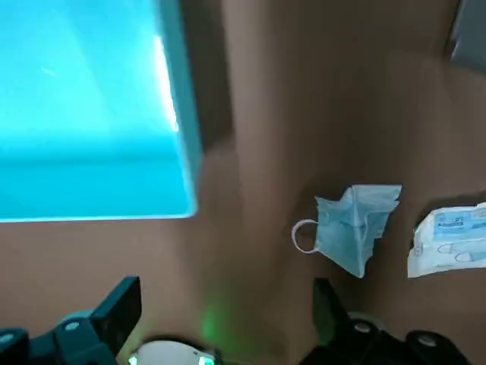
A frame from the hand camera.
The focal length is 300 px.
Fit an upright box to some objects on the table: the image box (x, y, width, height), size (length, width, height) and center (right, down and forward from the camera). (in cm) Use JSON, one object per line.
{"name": "blue face mask", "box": [292, 186, 109, 92], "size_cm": [13.9, 8.8, 6.7], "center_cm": [13.2, 6.2, 36.6]}

